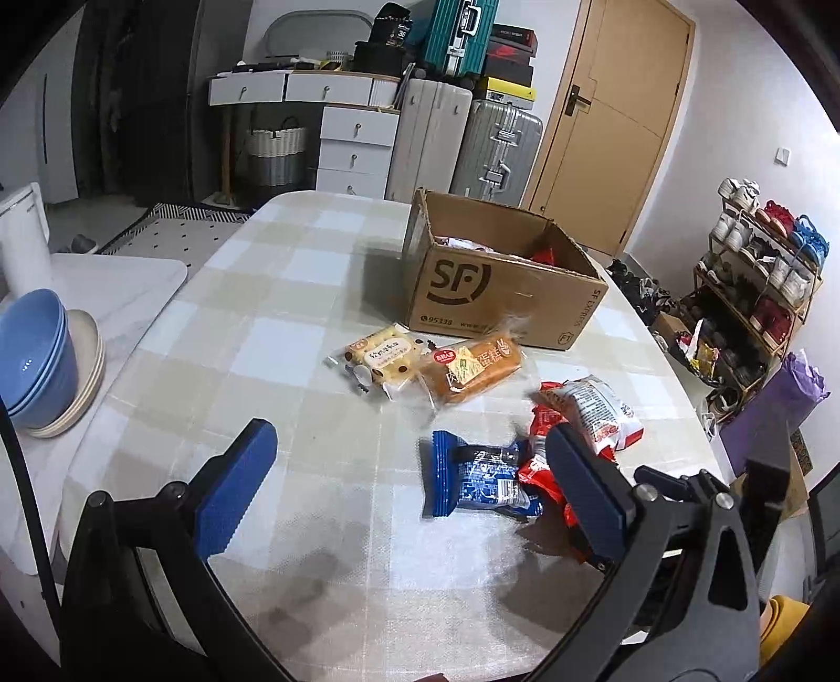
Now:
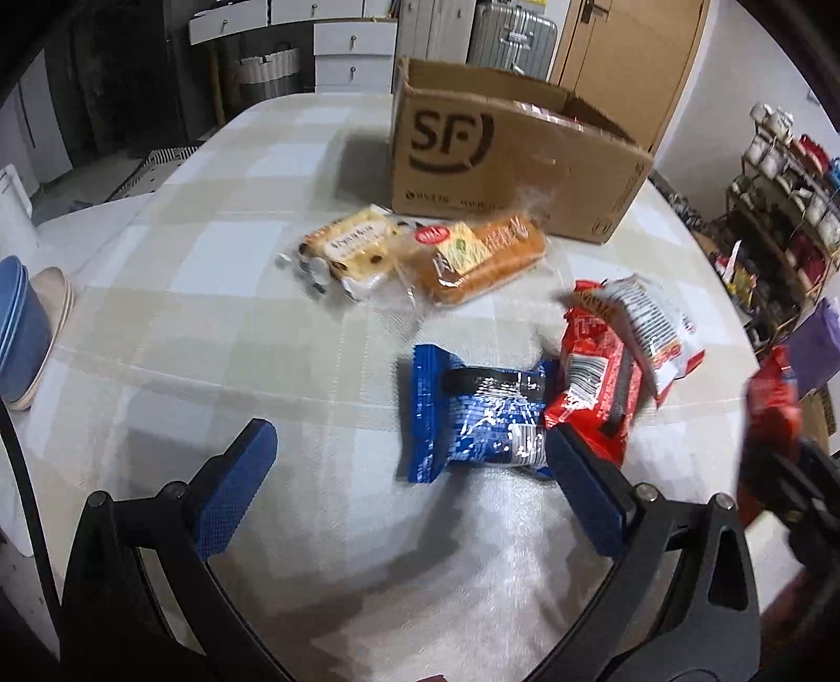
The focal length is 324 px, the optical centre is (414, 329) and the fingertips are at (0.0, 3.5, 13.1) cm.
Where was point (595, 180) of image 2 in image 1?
[561, 306]
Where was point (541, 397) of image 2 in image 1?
[515, 463]
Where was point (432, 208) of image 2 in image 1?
[439, 328]
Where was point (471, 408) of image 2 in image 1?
[472, 469]
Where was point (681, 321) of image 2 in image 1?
[620, 409]
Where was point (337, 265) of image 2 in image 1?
[376, 372]
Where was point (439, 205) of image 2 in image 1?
[445, 326]
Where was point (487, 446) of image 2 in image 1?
[483, 492]
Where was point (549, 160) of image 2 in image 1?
[528, 294]
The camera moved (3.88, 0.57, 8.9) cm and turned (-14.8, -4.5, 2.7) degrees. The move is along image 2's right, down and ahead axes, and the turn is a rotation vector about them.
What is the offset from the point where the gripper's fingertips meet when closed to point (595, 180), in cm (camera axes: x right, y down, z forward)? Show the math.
Same point in image 1: (561, 306)
Lens distortion: too large to triangulate
Estimated depth ~ 21.7 cm
Right of the camera ~ 15.0 cm
Down from the camera ~ -12.4 cm
From the fingertips = (right, down, depth) - fingertips = (15.0, -12.4, 21.7) - (0.0, 3.5, 13.1) = (15.0, -15.9, 8.6) cm
Between the fingers? no
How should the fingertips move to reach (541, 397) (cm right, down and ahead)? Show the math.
Same point in image 1: (515, 463)
Lens distortion: too large to triangulate
Estimated depth ~ 15.5 cm
Right of the camera ~ 6.5 cm
Down from the camera ~ 3.5 cm
From the fingertips = (right, down, depth) - fingertips = (6.5, 3.5, 15.5) - (0.0, 3.5, 13.1) = (6.5, 0.0, 2.4) cm
Between the fingers? no
